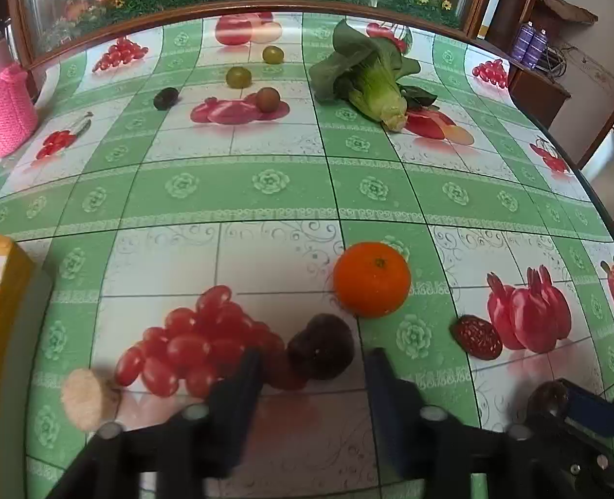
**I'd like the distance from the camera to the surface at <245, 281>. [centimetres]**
About 14.5 centimetres.

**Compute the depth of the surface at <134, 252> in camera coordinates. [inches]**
About 5.9 inches.

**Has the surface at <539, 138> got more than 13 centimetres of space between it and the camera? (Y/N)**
Y.

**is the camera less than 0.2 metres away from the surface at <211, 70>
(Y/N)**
N.

